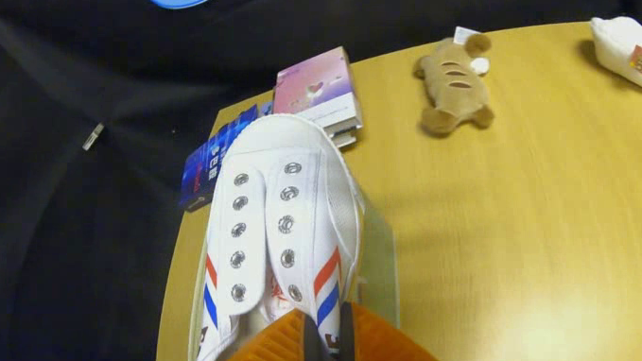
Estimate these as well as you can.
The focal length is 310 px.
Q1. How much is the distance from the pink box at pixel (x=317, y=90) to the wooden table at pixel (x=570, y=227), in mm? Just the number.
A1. 493

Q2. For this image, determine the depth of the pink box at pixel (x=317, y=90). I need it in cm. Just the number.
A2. 55.5

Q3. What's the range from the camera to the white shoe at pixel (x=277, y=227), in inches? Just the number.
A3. 5.6

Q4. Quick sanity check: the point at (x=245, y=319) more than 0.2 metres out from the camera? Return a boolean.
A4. False

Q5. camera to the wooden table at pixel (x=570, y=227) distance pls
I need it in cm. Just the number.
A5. 30.7

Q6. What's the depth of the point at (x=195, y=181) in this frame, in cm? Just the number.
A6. 67.7

